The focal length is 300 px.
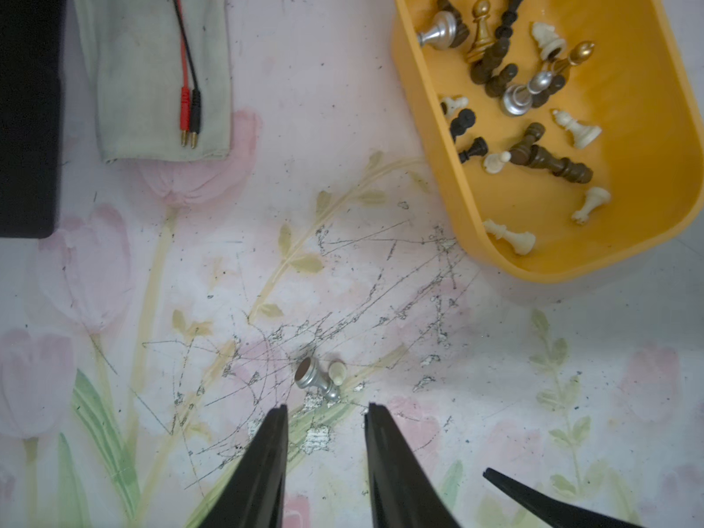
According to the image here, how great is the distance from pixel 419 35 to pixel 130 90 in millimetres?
236

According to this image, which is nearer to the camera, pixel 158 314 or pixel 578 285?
pixel 158 314

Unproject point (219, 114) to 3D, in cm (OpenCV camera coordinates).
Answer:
(-11.4, -12.0, 24.1)

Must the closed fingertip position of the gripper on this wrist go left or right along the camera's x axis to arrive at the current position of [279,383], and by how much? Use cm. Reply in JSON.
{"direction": "left", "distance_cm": 5.7}

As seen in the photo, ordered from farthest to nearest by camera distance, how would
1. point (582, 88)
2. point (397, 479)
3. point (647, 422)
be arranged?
point (647, 422) > point (582, 88) > point (397, 479)

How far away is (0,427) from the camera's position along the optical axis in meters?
0.235

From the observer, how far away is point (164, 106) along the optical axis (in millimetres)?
232

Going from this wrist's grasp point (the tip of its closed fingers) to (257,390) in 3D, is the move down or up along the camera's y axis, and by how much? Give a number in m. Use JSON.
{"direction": "down", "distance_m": 0.055}

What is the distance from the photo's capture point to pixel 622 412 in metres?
0.284

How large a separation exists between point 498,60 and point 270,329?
10.79 inches

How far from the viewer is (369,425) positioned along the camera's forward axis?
3.55 inches

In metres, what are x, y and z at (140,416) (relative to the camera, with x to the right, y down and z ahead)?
(-0.186, 0.124, 0.246)

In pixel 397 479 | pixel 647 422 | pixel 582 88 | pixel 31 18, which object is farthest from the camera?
pixel 647 422

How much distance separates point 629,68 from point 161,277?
15.55 inches

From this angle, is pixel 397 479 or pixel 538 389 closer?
pixel 397 479

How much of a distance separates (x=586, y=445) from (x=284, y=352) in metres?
0.277

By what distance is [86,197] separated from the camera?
0.238m

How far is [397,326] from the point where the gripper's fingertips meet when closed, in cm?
17.6

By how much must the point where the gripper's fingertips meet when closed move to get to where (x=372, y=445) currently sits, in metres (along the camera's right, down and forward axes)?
(0.013, 0.000, -0.010)

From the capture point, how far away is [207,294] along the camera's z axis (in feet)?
0.820

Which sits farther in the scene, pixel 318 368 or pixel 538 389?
pixel 538 389

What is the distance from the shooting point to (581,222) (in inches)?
10.53

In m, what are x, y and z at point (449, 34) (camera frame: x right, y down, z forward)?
(0.077, -0.173, 0.241)

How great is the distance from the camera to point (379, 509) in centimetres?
8.3

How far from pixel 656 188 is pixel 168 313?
39.1cm

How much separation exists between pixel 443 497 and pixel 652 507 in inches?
7.24

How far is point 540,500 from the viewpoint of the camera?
151 millimetres
